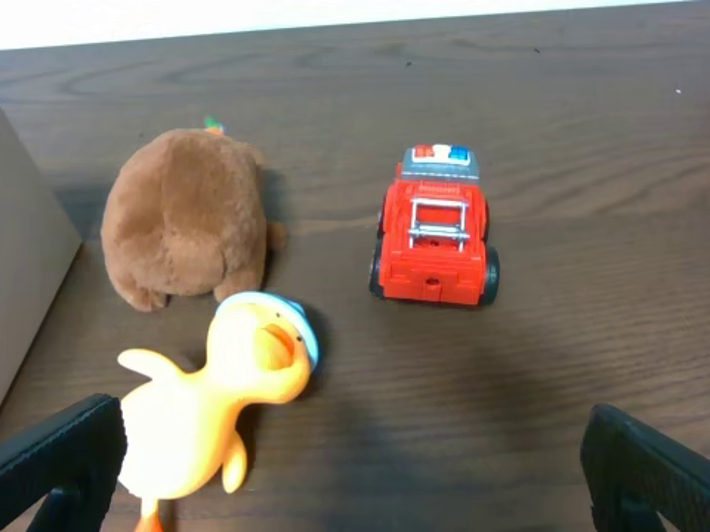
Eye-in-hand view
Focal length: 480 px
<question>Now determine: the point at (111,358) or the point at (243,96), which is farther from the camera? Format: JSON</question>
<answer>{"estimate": "point at (243,96)"}</answer>
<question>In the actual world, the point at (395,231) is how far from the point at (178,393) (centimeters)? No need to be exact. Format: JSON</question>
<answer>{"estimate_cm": 13}</answer>
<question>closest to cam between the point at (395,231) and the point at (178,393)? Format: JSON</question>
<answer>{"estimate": "point at (178,393)"}</answer>
